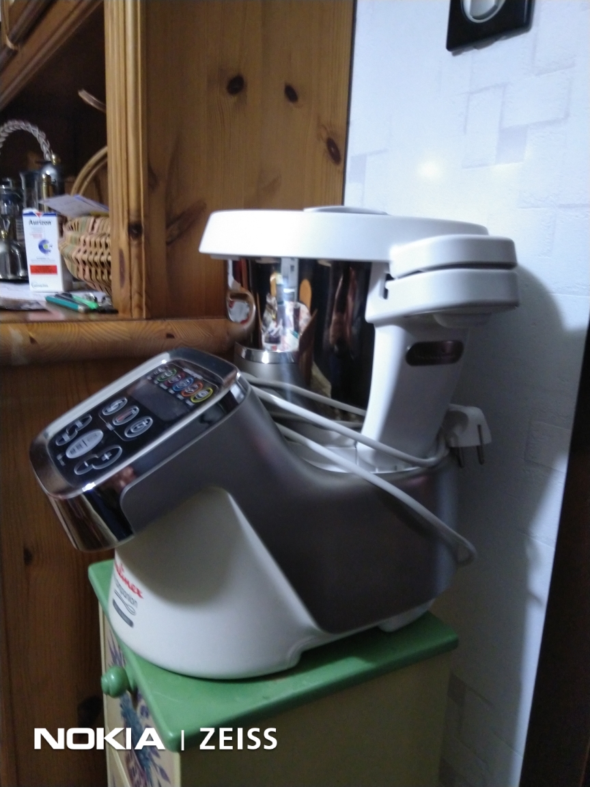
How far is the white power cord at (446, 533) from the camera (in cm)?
55.9
